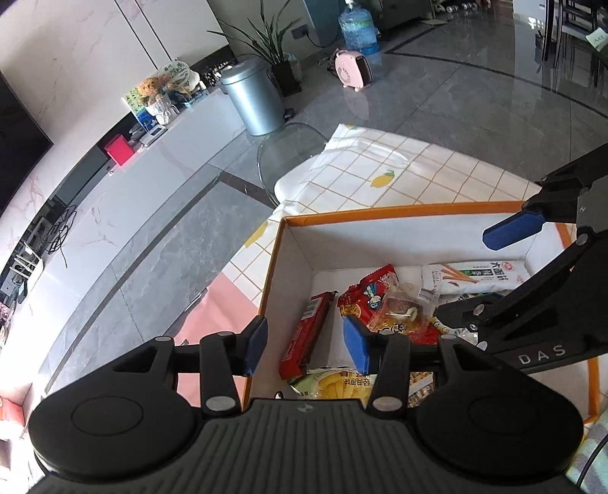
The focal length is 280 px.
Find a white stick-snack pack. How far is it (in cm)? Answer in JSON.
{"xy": [474, 275], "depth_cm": 26.5}
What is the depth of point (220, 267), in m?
1.016
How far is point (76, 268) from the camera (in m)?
1.157
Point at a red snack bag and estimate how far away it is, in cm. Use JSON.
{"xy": [364, 300], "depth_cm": 29.4}
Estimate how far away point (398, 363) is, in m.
0.078
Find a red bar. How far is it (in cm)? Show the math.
Pixel: (304, 334)
Edges: (296, 329), (317, 338)
Size in the image = sqrt((317 - 296)**2 + (338 - 329)**2) = 23 px
Actual size ~ 2.3 cm
Distance from the camera = focal length * actual size / size in the image = 280 * 2.3 / 23 = 28.0 cm
